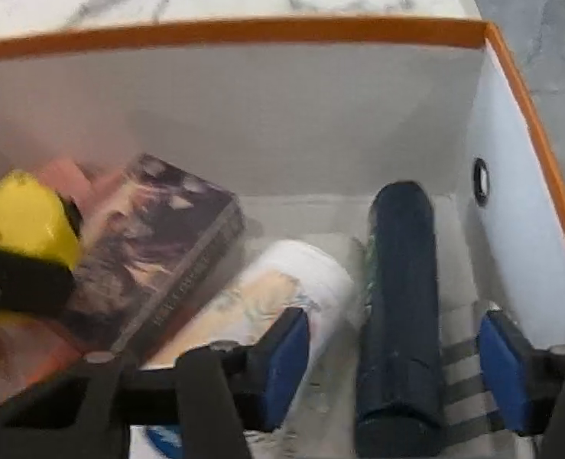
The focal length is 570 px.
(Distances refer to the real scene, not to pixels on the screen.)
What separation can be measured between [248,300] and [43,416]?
0.383 ft

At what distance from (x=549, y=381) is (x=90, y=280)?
16.6 centimetres

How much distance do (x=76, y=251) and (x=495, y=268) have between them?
0.17 m

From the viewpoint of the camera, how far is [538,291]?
0.18 meters

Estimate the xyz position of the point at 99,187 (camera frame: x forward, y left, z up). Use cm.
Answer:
(26.6, 8.9, 1.8)

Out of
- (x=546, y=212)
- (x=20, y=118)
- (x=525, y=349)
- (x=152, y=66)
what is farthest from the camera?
(x=20, y=118)

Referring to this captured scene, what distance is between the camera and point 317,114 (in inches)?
10.34

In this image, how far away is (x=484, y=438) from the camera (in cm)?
18.1

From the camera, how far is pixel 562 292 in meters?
0.16

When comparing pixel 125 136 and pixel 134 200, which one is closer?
pixel 134 200

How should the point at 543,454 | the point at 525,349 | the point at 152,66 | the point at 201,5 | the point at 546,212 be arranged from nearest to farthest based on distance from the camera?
1. the point at 543,454
2. the point at 525,349
3. the point at 546,212
4. the point at 152,66
5. the point at 201,5

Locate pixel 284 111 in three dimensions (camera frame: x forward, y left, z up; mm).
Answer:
(262, 0, 54)

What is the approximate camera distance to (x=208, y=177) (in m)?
0.30

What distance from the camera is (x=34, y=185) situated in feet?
0.61

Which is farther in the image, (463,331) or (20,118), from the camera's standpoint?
(20,118)

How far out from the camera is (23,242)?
0.17m

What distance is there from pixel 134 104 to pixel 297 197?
0.329 feet

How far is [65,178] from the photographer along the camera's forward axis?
26.7 cm

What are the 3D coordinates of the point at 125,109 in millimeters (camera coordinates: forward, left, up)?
(264, 77, 55)

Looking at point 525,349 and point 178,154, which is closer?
point 525,349

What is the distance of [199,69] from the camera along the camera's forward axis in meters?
0.24

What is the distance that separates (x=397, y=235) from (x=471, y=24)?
93mm
